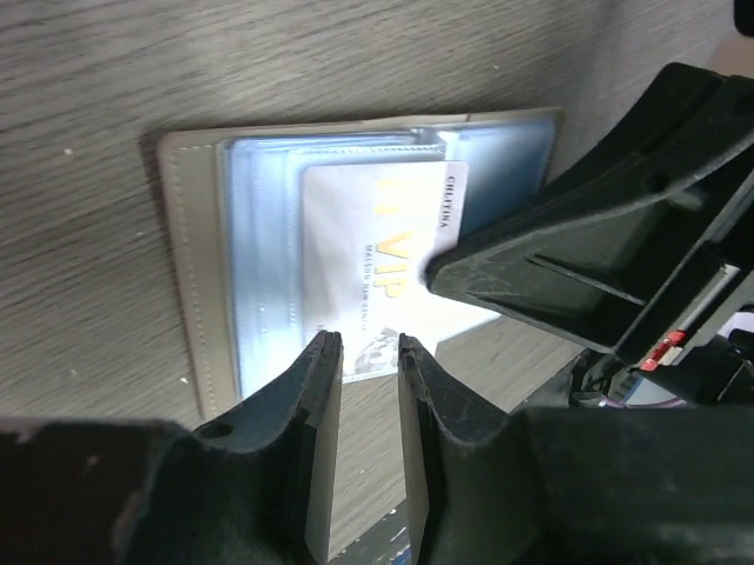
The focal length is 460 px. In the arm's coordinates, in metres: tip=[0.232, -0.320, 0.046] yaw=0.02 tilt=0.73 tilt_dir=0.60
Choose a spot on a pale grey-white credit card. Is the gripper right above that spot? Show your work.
Pale grey-white credit card: pixel (375, 220)
Spot straight below the gripper: (329, 310)
Gap right in the image ≈ 0.015 m
Gap up in the image ≈ 0.034 m
Image right, in the arm's axes = (cos(yaw), sin(yaw)) = (cos(0.02), sin(0.02)) = (1.000, 0.020)
Image up, in the arm's axes = (-sin(yaw), cos(yaw)) = (-0.020, 1.000)
Move = gap right × image right + gap up × image up = 0.015 × (1.000, 0.020) + 0.034 × (-0.020, 1.000) = (0.014, 0.034) m
Target = tip + move = (0.232, -0.320) + (0.014, 0.034) = (0.246, -0.286) m
Length of the move = √(0.014² + 0.034²) = 0.037 m
Lined up (within 0.02 m)? 0.037 ≥ 0.02, so no
